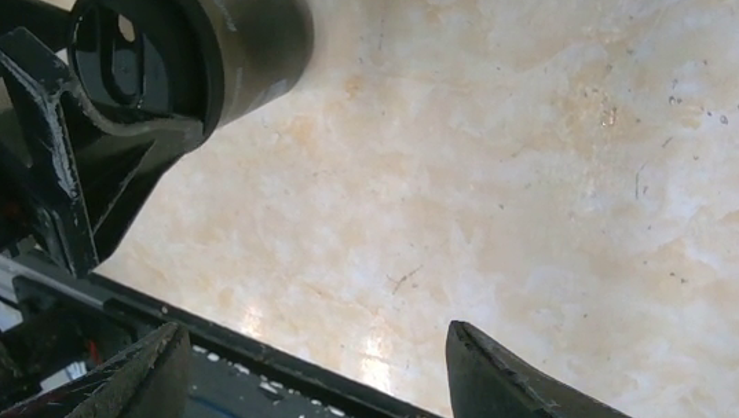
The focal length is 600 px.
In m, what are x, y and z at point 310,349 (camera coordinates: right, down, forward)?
(-0.044, 0.105, 0.434)

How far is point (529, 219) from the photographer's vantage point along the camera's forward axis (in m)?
0.314

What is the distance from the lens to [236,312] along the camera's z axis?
1.524ft

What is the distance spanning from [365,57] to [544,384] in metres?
0.254

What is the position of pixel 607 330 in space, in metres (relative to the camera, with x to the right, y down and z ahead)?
(0.123, 0.063, 0.312)

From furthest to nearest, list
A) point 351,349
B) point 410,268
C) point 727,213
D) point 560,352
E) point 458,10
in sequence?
point 351,349 > point 410,268 > point 560,352 > point 458,10 > point 727,213

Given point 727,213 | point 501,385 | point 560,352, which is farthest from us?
point 560,352

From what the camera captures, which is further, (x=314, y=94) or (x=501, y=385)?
(x=314, y=94)

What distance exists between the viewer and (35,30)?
255 millimetres

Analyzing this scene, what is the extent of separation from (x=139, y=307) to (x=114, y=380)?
478 millimetres

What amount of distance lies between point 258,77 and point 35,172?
0.442 feet

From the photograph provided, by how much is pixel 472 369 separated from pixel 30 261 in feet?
2.036

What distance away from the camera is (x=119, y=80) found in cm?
27.0

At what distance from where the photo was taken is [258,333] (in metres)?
0.459

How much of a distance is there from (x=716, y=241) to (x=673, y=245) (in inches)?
0.67

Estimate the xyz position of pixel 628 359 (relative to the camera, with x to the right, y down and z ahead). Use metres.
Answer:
(0.134, 0.079, 0.312)

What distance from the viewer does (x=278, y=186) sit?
39.3 cm

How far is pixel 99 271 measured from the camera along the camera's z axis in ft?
1.794

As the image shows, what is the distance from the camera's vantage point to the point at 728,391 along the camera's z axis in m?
0.291

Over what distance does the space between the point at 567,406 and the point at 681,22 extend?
0.702 ft

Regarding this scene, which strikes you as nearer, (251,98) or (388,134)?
(251,98)

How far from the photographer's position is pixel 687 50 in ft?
0.834

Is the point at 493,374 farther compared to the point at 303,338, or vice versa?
the point at 303,338
